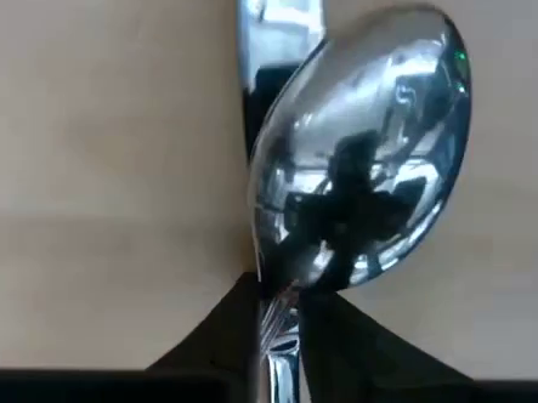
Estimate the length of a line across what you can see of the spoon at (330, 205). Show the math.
True size: about 4.0 cm
Endpoints: (253, 156), (406, 254)
Size in pixels = sqrt((406 - 253)^2 + (254 - 156)^2) = 182 px
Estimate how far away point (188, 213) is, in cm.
9.1
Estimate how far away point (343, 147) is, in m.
0.074
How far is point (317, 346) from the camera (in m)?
0.084
